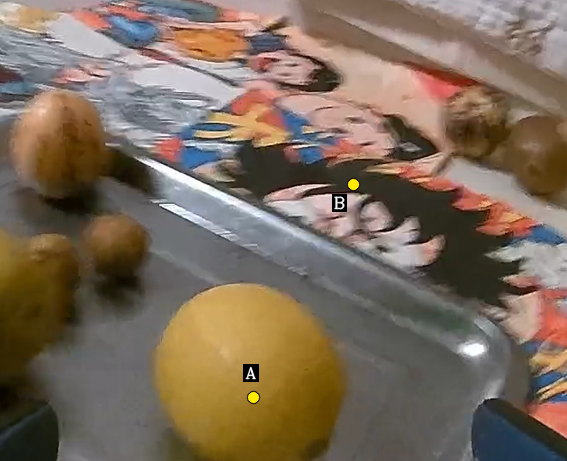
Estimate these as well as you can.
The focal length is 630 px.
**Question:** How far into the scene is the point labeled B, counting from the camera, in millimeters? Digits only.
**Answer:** 371

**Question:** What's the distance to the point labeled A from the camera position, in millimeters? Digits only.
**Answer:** 168

